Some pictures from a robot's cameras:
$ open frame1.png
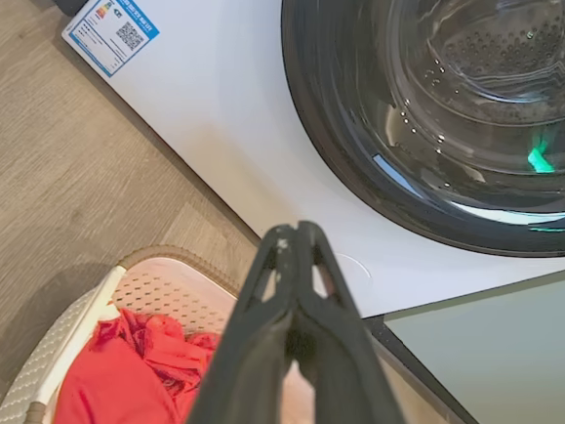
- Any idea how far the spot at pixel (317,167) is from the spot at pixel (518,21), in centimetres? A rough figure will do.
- distance from the spot at pixel (317,167) to the spot at pixel (518,21) is roughly 27 centimetres
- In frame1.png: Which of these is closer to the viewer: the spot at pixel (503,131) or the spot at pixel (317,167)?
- Of the spot at pixel (503,131) and the spot at pixel (317,167), the camera is closer to the spot at pixel (503,131).
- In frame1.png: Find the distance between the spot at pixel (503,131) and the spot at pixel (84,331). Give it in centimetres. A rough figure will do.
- From the spot at pixel (503,131) to the spot at pixel (84,331) it is 44 centimetres.
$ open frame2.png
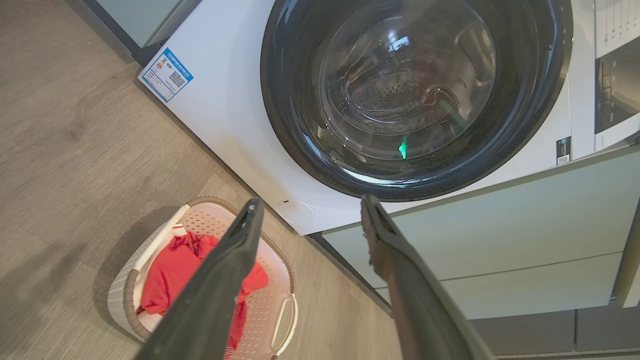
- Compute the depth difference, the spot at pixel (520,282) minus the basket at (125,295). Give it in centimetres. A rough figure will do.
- Relative to the basket at (125,295), the spot at pixel (520,282) is further back by 56 centimetres.
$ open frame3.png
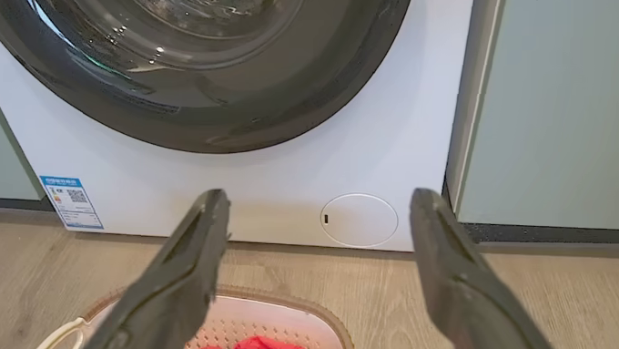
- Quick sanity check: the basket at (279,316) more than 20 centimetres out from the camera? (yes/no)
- Yes.
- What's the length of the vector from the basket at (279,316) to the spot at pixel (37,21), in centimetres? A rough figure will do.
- Between the basket at (279,316) and the spot at pixel (37,21), the distance is 43 centimetres.
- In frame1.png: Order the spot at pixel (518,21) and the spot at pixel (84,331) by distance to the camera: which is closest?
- For the spot at pixel (518,21) versus the spot at pixel (84,331), closer to the camera is the spot at pixel (84,331).
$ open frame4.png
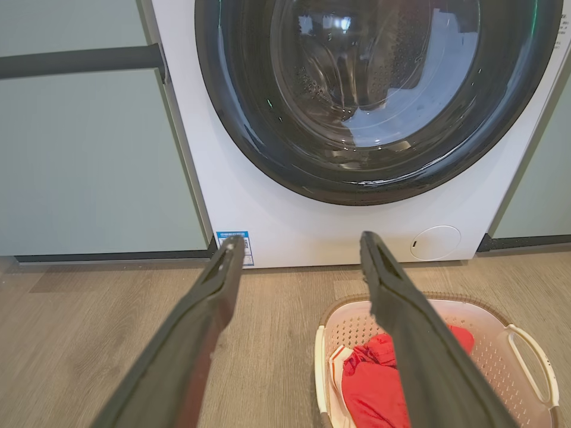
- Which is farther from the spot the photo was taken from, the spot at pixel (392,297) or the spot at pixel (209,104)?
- Comparing the spot at pixel (392,297) with the spot at pixel (209,104), the object at greater depth is the spot at pixel (209,104).
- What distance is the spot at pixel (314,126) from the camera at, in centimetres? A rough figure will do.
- From where the picture was taken, the spot at pixel (314,126) is about 48 centimetres away.
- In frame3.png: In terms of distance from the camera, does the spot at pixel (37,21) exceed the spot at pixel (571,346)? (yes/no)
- No.
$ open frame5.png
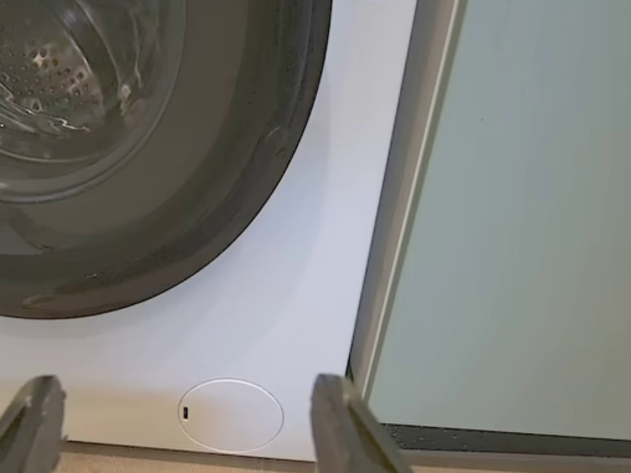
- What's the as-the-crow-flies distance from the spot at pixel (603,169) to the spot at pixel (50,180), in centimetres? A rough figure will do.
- The estimated distance from the spot at pixel (50,180) to the spot at pixel (603,169) is 45 centimetres.
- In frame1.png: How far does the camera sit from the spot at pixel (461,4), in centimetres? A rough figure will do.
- The estimated depth of the spot at pixel (461,4) from the camera is 44 centimetres.
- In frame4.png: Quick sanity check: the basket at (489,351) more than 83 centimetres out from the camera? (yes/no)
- No.
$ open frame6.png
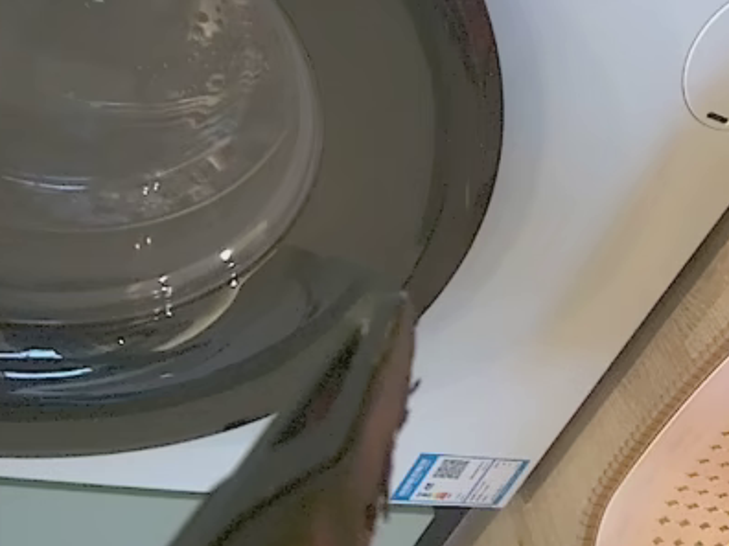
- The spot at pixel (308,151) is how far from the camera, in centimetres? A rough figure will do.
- From where the picture was taken, the spot at pixel (308,151) is about 56 centimetres away.
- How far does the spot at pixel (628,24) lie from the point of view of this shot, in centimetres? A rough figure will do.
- The spot at pixel (628,24) lies at roughly 53 centimetres from the camera.
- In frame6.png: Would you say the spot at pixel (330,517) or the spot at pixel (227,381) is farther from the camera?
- Depth comparison of the spot at pixel (330,517) and the spot at pixel (227,381): the farther is the spot at pixel (227,381).
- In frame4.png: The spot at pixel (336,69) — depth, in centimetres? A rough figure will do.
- The camera sees the spot at pixel (336,69) at a depth of 45 centimetres.
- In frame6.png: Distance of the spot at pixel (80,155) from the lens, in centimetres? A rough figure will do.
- From where the picture was taken, the spot at pixel (80,155) is about 59 centimetres away.
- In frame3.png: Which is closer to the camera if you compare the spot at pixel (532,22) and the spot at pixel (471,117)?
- Of the spot at pixel (532,22) and the spot at pixel (471,117), the camera is closer to the spot at pixel (532,22).
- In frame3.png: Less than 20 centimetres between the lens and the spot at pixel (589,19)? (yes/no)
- No.
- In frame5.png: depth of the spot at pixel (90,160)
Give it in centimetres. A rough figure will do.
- Looking through the camera, the spot at pixel (90,160) is about 49 centimetres away.
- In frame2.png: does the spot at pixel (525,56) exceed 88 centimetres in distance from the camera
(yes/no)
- No.
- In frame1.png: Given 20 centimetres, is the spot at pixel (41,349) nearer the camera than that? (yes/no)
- No.
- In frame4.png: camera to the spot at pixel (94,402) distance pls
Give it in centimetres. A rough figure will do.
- The camera is separated from the spot at pixel (94,402) by 52 centimetres.
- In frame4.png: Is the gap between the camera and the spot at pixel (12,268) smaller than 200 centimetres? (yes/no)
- Yes.
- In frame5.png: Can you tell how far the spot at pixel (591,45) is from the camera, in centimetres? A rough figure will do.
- The spot at pixel (591,45) is at a depth of 51 centimetres.
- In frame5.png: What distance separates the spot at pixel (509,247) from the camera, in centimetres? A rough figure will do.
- The depth of the spot at pixel (509,247) is 58 centimetres.
